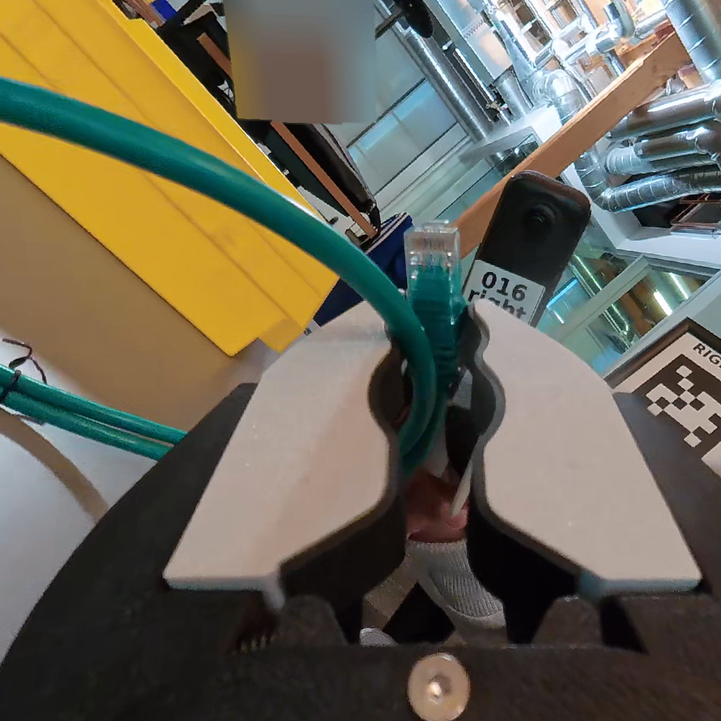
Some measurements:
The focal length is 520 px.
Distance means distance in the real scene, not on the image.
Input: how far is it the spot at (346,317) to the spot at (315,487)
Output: It comes to 4.7 cm.
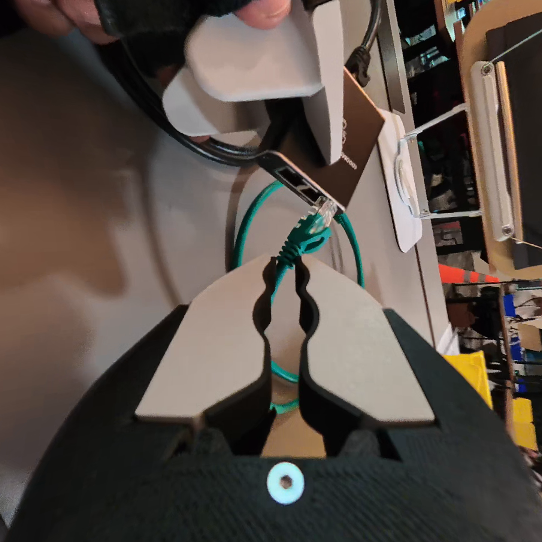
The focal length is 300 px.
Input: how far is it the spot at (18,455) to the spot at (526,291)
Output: It comes to 548.2 cm.
